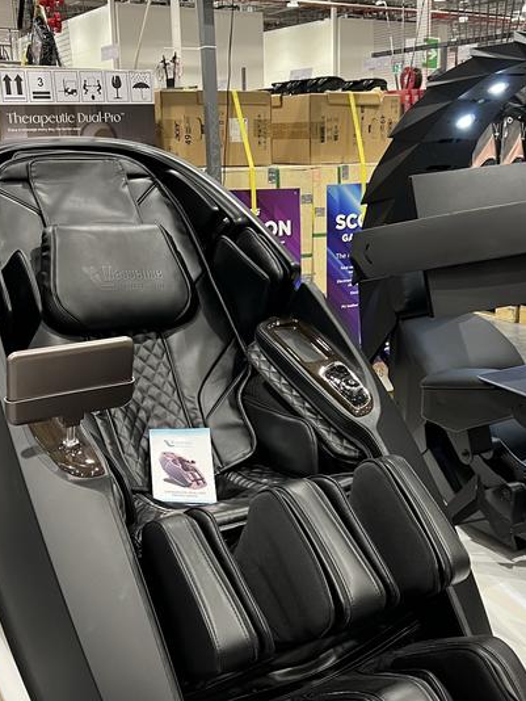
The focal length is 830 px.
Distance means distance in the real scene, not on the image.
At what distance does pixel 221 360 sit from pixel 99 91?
1665mm

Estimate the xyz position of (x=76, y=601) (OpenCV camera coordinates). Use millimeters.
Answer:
(-326, 442, 1469)

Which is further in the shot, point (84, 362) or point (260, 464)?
point (260, 464)

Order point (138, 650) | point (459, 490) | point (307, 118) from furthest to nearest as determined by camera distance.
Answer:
point (307, 118)
point (459, 490)
point (138, 650)

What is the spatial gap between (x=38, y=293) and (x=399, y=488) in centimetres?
112

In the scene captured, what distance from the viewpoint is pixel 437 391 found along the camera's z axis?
2.39 metres

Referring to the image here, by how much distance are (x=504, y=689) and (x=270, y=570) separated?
1.60 feet

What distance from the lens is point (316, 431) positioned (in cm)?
217

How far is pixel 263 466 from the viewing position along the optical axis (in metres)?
2.35

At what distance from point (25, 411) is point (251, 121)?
2946 millimetres

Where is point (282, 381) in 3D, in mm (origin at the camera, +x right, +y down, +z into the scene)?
(55, 86, 2295)

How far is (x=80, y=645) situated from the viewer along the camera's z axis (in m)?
1.44

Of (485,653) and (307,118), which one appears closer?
(485,653)

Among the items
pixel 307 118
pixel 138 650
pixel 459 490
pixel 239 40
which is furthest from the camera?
pixel 239 40

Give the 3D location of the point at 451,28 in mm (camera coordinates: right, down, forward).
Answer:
(3715, -6327, 16121)

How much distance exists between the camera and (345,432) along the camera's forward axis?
2098 millimetres

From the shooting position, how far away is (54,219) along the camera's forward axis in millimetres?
2393

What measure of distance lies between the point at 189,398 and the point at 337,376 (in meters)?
0.48

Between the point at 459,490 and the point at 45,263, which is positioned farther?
the point at 459,490

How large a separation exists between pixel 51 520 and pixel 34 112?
2.38 metres

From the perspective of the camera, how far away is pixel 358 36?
14.5 m

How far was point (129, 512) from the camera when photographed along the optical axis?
6.46 ft

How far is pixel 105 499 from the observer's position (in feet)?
5.10
